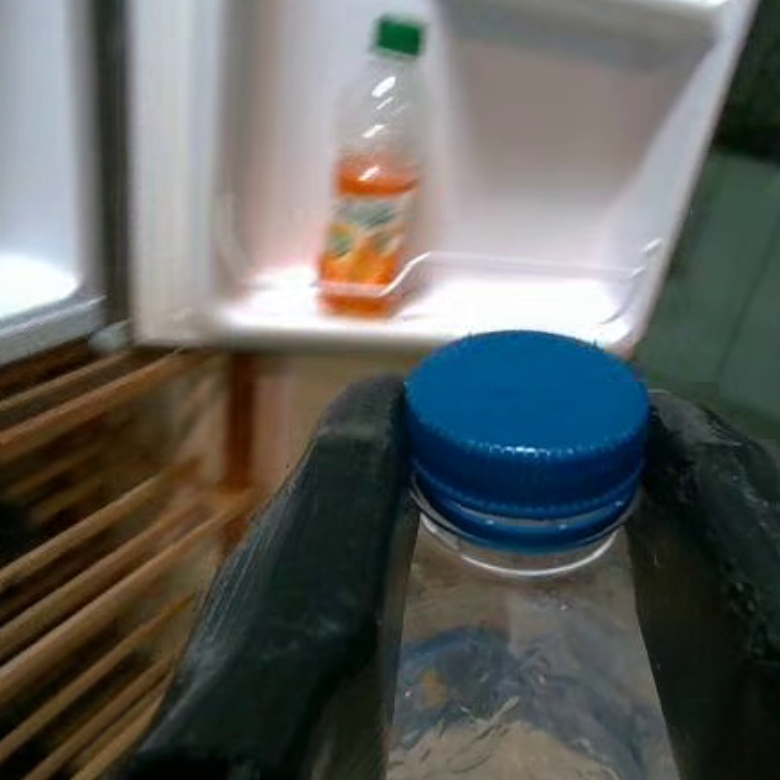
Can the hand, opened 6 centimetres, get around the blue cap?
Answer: Yep.
